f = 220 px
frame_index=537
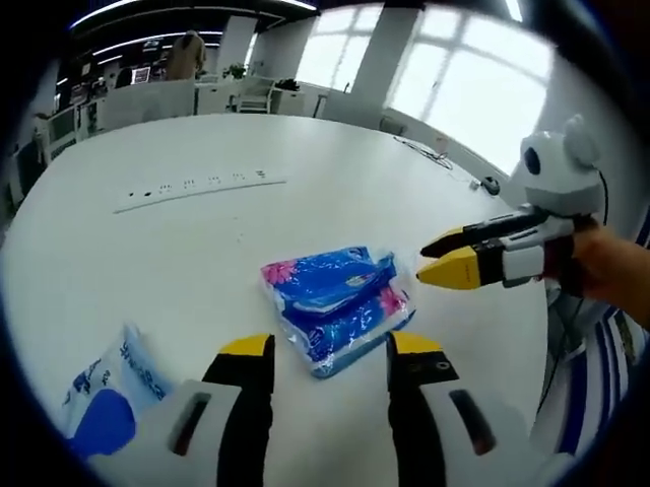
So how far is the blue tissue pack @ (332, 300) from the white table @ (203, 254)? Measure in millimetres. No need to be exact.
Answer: I get 140 millimeters.
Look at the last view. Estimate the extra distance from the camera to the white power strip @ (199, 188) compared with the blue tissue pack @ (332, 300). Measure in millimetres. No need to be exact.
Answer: The gap is 100 millimeters.
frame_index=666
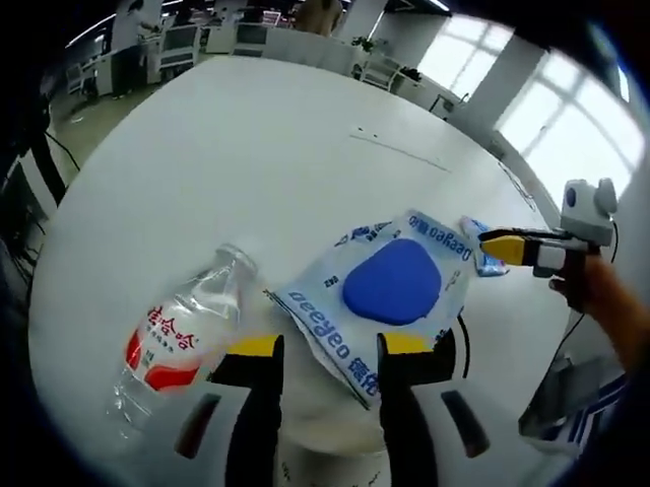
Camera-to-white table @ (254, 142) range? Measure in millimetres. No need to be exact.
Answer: About 258 millimeters from the camera.
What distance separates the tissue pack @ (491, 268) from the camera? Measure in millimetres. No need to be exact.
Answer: About 285 millimeters.
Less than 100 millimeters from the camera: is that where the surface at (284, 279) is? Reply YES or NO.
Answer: NO
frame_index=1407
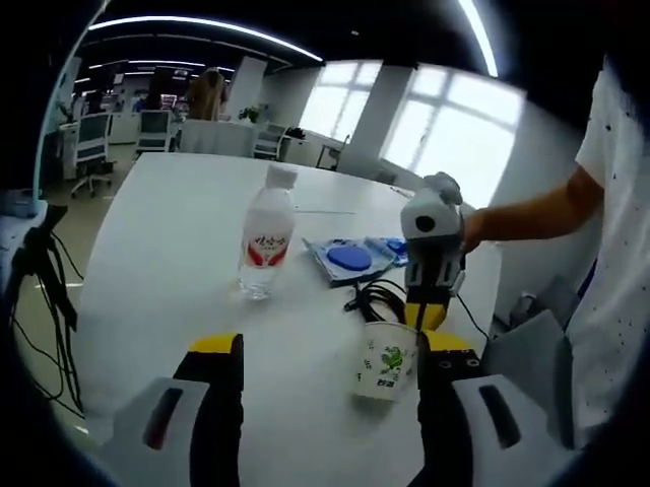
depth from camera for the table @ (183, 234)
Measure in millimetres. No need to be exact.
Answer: Roughly 322 millimeters.
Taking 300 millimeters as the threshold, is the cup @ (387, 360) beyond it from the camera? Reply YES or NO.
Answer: NO
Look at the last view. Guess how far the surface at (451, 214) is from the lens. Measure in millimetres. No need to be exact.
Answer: 219 millimeters.
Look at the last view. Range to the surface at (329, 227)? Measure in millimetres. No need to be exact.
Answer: About 567 millimeters from the camera.
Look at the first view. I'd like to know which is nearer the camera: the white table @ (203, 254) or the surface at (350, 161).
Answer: The white table @ (203, 254) is nearer the lens.
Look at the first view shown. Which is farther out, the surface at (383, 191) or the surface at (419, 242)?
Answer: The surface at (383, 191) is the farther one.
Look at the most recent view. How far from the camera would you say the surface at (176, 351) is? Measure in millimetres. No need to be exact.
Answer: It's 159 millimeters away.
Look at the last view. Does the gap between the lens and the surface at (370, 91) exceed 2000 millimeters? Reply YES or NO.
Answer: YES
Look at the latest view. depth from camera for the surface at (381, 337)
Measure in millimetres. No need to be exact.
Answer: Its depth is about 197 millimeters.
